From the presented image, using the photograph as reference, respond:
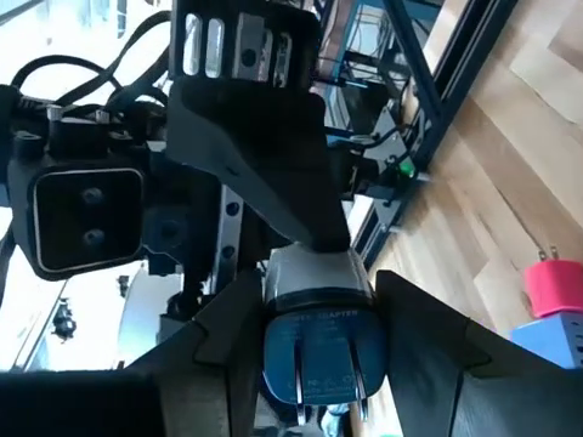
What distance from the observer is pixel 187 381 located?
0.04 m

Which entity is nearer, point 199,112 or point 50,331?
point 199,112

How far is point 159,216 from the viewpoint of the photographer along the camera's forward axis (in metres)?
0.18

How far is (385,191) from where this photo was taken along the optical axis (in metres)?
0.61

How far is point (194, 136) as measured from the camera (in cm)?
13.7

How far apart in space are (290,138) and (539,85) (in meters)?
0.36

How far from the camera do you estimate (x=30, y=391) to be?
36 mm

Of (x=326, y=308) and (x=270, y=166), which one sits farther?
(x=270, y=166)

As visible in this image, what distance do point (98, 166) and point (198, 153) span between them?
0.05 m

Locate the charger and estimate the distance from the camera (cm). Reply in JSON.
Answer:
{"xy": [313, 256], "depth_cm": 10.4}

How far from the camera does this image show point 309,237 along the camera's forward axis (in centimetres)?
10.1

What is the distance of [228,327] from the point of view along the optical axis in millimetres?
70

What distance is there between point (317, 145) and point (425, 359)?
0.304ft

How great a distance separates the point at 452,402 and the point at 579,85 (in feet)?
1.26

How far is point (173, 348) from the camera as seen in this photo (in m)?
0.06

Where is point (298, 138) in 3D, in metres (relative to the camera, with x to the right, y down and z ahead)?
(0.002, -0.030, 0.148)

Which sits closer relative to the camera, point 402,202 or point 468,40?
point 468,40

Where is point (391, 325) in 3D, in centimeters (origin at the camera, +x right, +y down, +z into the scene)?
(2.2, 2.4, 8.8)
